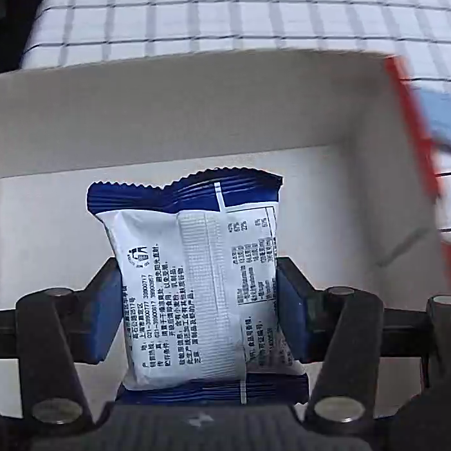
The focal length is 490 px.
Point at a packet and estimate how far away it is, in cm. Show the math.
Location: (195, 243)
Endpoints: (183, 179), (205, 381)
Size in pixels = √((205 − 183)² + (381 − 179)²) = 203 px
True size ≈ 6.2 cm
Distance from the camera = focal length × true size ÷ size in pixels = 490 × 6.2 ÷ 203 = 15.0 cm
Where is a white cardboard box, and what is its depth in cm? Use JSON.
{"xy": [16, 147], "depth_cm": 31.4}
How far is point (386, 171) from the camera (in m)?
0.29
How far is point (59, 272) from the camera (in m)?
0.31
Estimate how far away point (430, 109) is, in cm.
35.4
